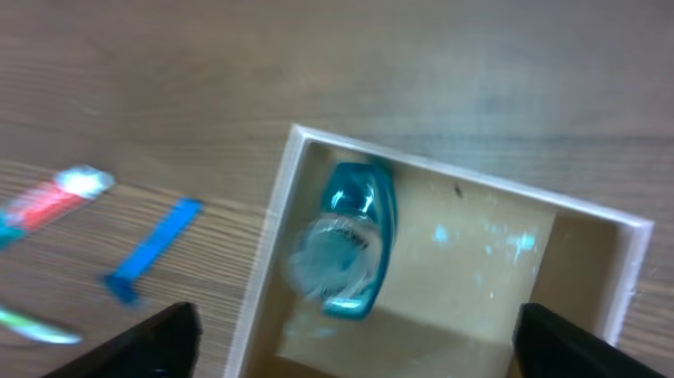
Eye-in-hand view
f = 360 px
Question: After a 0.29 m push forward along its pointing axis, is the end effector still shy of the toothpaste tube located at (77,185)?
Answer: No

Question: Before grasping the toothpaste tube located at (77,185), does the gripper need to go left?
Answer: Yes

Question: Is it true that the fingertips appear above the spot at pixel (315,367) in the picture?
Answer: Yes

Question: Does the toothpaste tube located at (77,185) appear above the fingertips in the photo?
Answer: Yes

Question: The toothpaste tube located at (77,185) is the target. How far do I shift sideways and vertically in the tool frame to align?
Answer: Left: 0.242 m, down: 0.055 m

